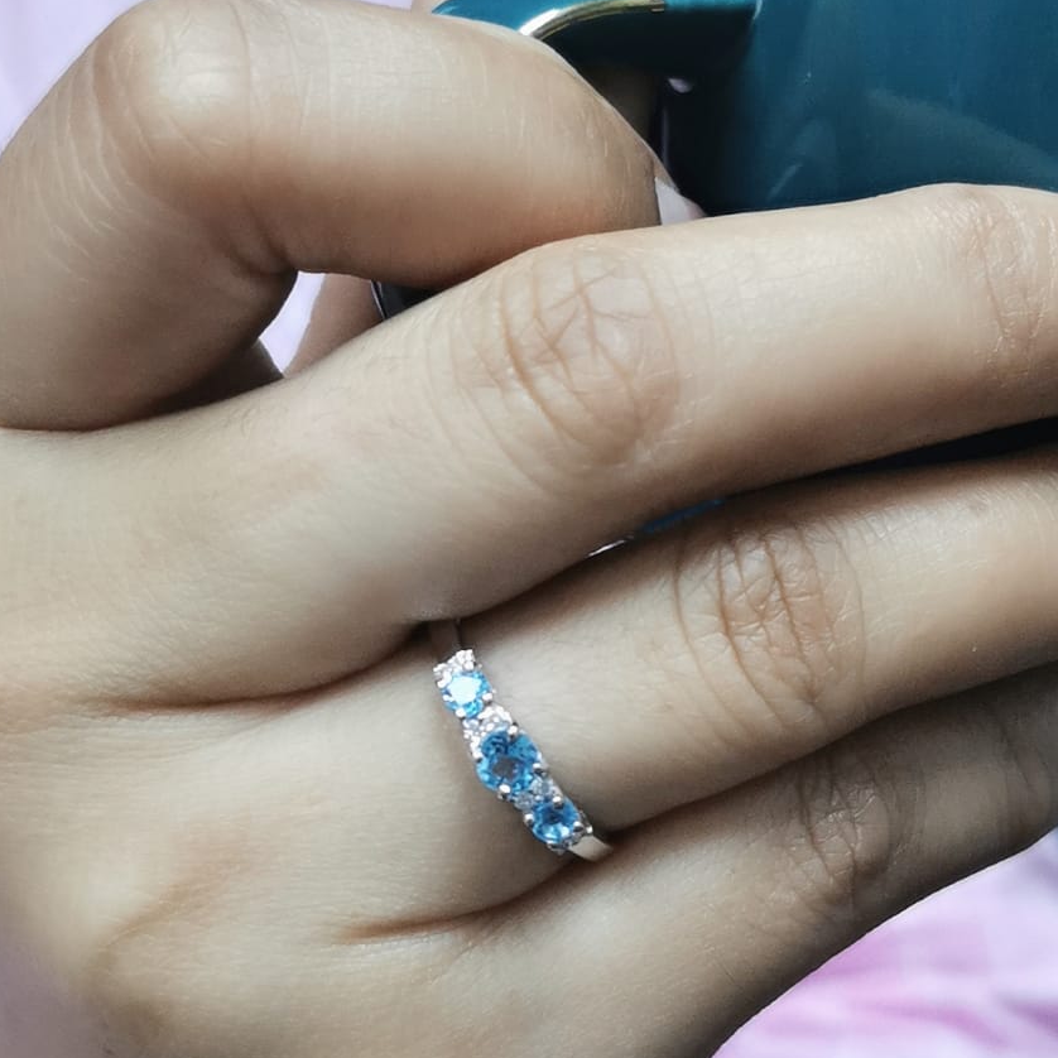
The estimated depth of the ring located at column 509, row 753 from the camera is 0.159 m.
